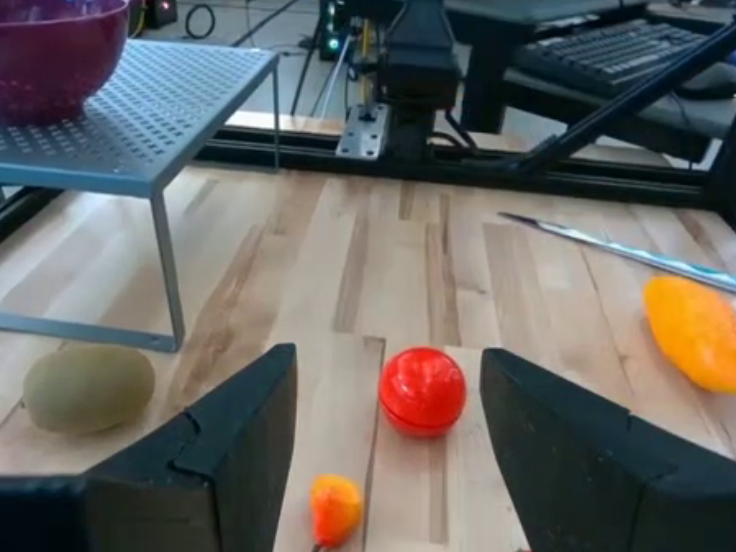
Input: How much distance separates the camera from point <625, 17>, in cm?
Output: 102.5
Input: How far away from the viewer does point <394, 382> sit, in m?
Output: 0.322
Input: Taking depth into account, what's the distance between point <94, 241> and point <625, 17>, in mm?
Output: 1030
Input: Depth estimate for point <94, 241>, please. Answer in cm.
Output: 48.0
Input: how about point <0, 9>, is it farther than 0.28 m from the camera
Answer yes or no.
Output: yes
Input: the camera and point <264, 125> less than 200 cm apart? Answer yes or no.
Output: yes
